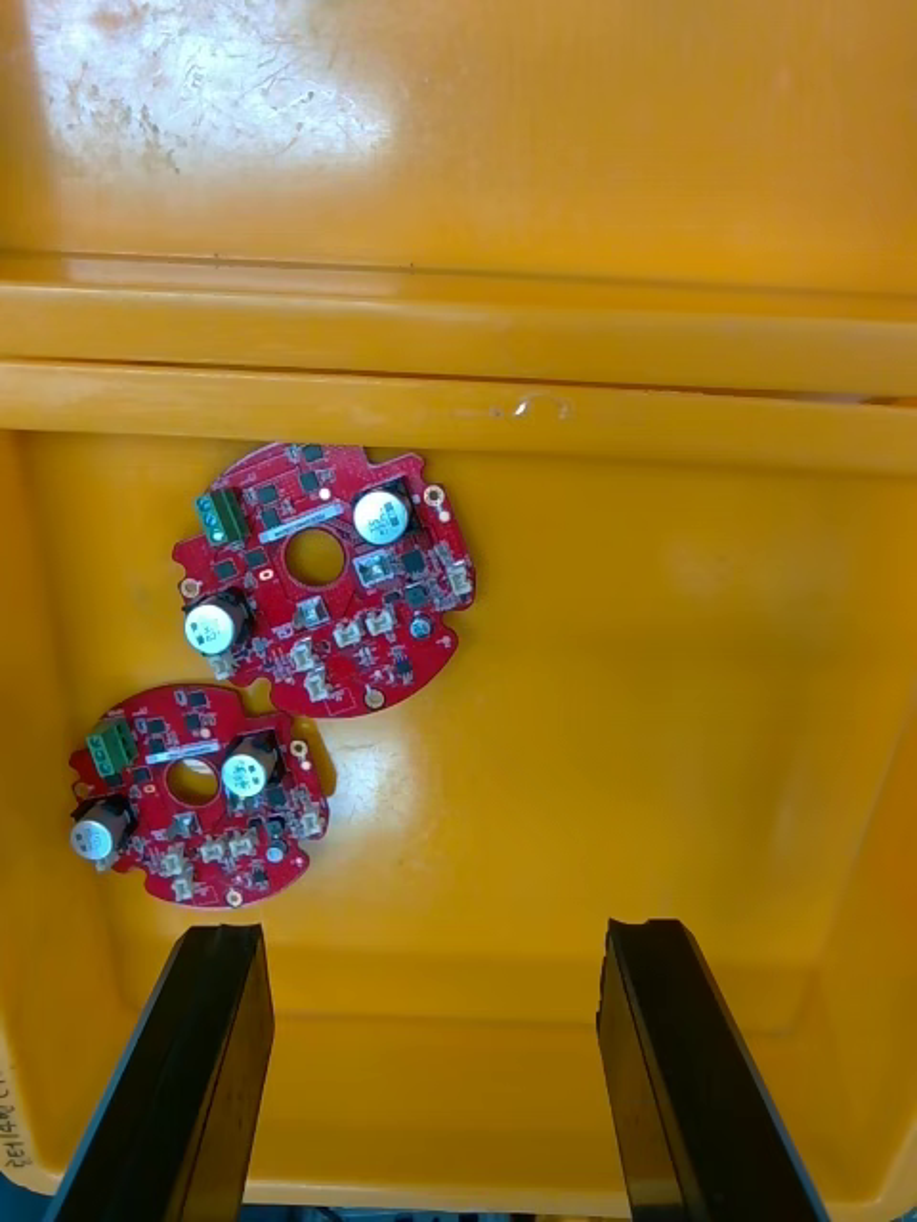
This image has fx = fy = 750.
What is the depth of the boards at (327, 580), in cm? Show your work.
Physical size ≈ 9.2 cm
Edges: (187, 574), (473, 588)
Size in pixels = √((473 - 187)² + (588 - 574)²) = 286 px
Depth = focal length · physical size / size in pixels = 750 · 9.2 / 286 = 24.1 cm
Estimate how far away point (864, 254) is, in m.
0.207
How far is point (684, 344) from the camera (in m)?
0.156
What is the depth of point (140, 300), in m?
0.154
